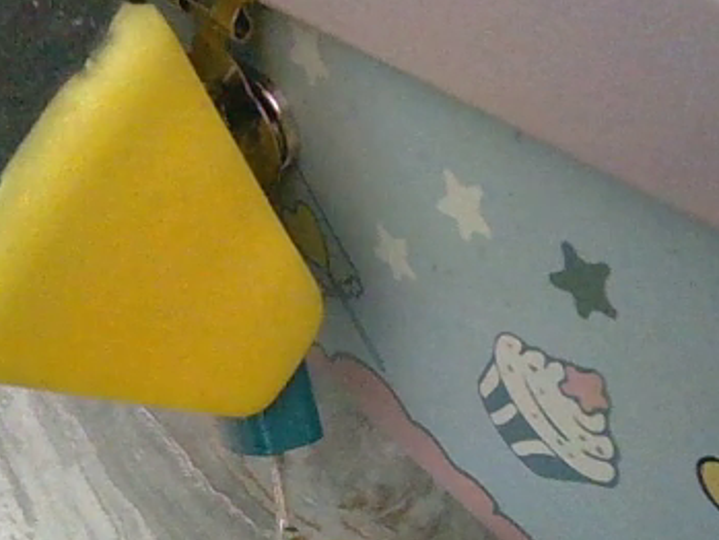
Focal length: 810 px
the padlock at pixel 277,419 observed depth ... 8.9cm
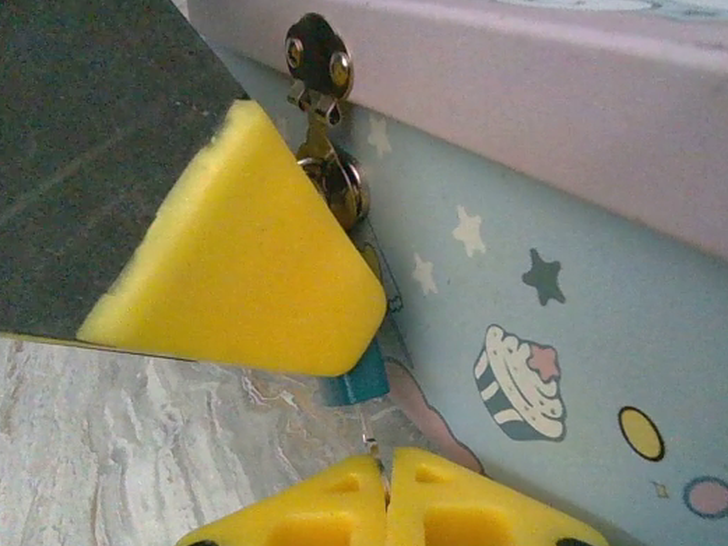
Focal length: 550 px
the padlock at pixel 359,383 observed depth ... 8.9cm
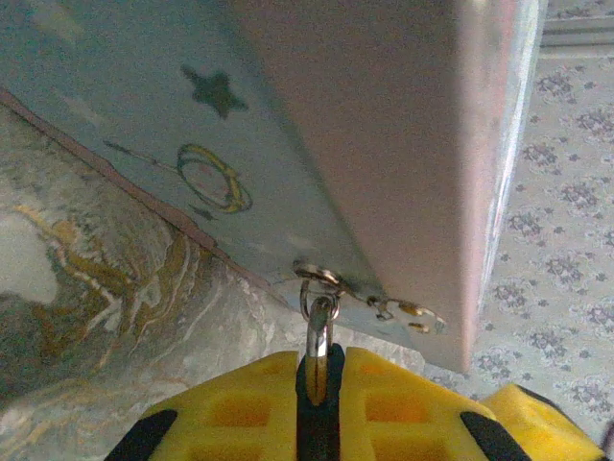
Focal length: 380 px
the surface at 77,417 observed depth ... 8.8cm
